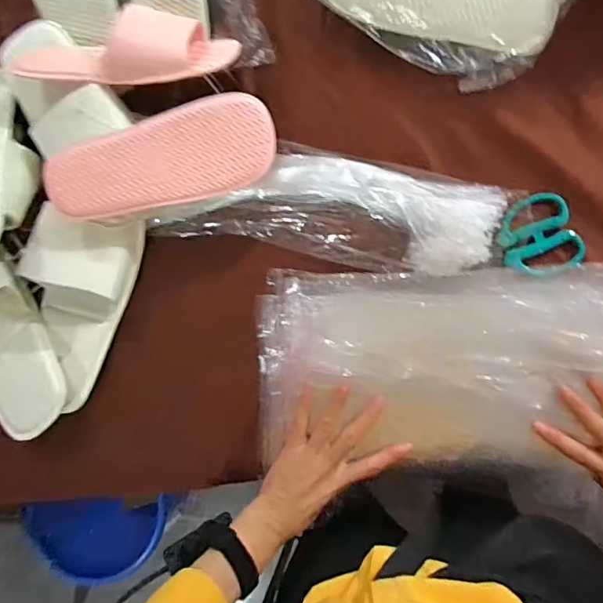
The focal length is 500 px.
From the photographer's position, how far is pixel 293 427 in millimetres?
547

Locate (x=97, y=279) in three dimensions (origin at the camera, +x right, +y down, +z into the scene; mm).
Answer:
(-224, -28, 576)

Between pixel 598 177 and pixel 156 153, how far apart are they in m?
0.479

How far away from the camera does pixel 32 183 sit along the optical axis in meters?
0.571

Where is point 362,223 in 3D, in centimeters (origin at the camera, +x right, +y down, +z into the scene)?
(6.9, -8.7, 53.9)

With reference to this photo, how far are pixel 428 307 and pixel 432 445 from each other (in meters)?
0.142

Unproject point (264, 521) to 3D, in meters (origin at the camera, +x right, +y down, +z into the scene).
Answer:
(-0.033, 0.211, 0.521)

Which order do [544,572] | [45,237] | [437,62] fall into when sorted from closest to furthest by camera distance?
[544,572] → [437,62] → [45,237]

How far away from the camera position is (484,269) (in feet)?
1.667

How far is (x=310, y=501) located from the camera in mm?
534

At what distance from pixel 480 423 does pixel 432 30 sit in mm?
421

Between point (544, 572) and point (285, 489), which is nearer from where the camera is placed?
point (544, 572)

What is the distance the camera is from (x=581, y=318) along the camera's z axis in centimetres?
47.3

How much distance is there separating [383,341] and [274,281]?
0.142m

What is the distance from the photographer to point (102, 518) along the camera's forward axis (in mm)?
1011

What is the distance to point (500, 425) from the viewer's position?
0.526 m

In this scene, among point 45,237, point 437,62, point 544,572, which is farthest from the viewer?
point 45,237

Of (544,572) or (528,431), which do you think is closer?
(544,572)

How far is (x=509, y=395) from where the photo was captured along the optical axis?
520 mm

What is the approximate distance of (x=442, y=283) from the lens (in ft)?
1.645

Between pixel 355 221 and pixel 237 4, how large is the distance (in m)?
0.295

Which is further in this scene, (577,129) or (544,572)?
(577,129)

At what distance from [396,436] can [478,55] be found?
0.416 metres
